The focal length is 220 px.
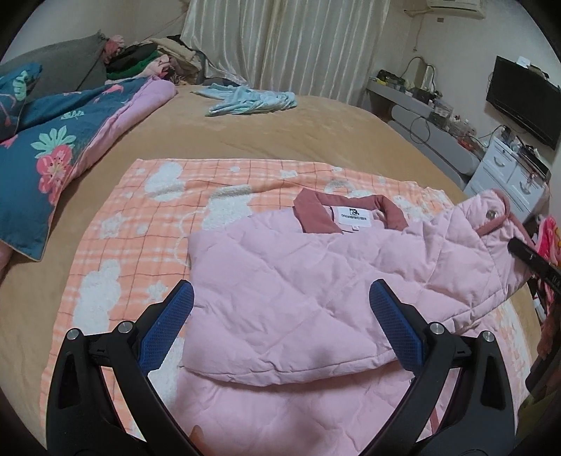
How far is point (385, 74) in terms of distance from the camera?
205.7 cm

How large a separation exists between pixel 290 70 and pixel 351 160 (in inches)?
82.07

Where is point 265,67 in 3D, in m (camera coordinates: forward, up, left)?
(1.961, 1.741, 0.161)

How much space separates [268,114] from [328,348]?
0.900 m

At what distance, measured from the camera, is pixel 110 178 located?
0.409 meters

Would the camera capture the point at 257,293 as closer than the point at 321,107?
Yes

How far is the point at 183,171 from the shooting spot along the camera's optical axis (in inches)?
17.77

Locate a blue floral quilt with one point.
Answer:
(52, 140)

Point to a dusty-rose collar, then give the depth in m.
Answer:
[315, 214], 0.363 m

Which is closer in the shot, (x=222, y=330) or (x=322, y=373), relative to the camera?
(x=322, y=373)

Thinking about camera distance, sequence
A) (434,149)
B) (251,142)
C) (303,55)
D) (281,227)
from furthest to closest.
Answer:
(303,55) → (434,149) → (251,142) → (281,227)

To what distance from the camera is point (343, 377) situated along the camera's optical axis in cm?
18.9

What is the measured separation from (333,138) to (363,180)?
312 mm

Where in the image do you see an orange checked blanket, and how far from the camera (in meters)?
(140, 224), 0.329 meters

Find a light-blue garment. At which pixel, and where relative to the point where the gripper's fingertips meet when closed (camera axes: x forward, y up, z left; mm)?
[249,100], offset (726, 589, 141)

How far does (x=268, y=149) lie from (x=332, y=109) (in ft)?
2.652

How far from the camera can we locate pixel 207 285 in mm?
216

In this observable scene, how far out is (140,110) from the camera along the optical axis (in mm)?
655

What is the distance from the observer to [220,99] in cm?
95.7

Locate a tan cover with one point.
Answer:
(280,133)

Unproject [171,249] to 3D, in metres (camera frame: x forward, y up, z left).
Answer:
(0.310, -0.042, 0.171)

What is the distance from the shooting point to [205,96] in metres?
1.000

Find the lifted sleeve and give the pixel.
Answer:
(473, 245)
